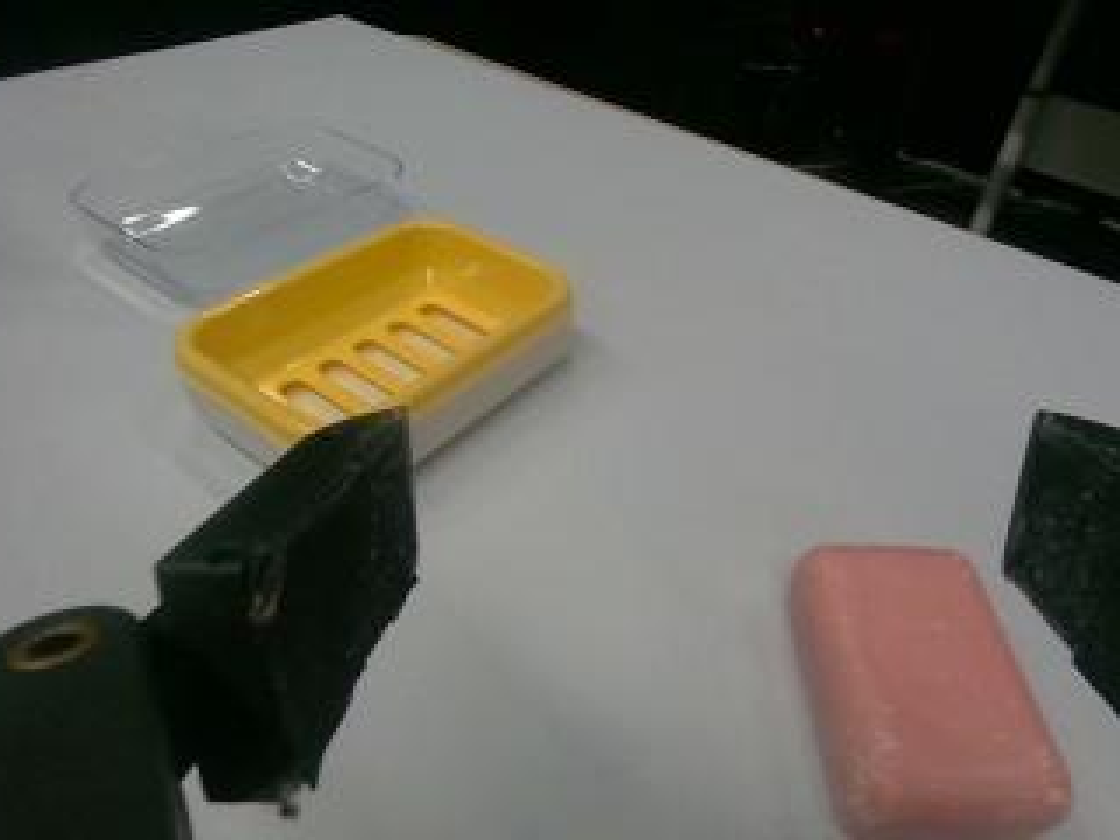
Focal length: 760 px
**How broad is the yellow soap dish?**
Roughly 5.4 inches.

**Out of the yellow soap dish and the pink soap bar, which one is the farther away?**
The yellow soap dish.

